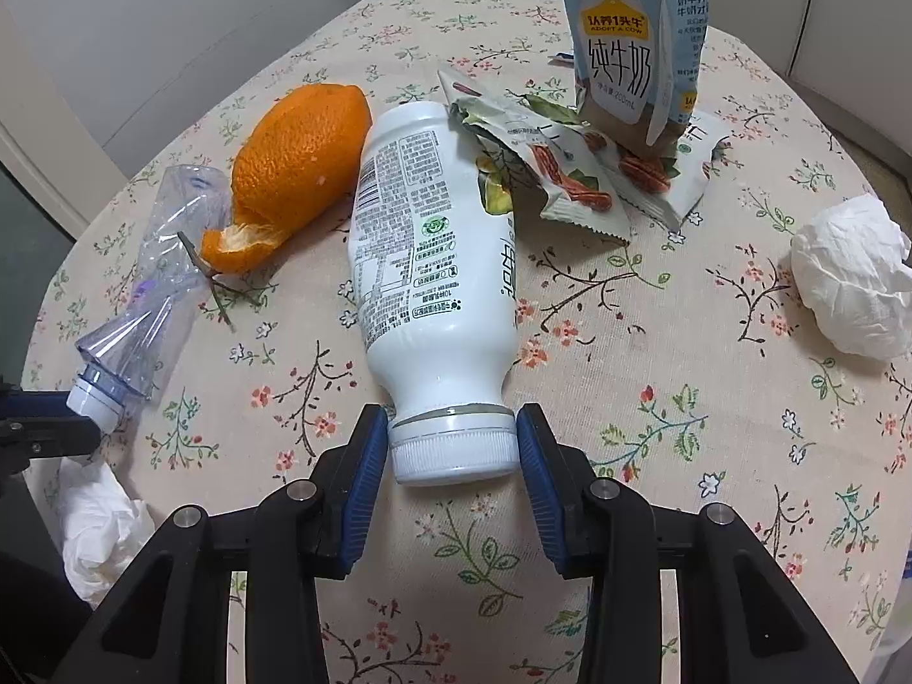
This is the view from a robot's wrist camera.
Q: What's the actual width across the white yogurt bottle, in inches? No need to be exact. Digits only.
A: 2
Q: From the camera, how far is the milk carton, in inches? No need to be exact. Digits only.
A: 4
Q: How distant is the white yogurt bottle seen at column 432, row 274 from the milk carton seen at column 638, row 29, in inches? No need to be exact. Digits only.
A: 5
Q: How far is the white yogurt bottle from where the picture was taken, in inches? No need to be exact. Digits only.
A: 5
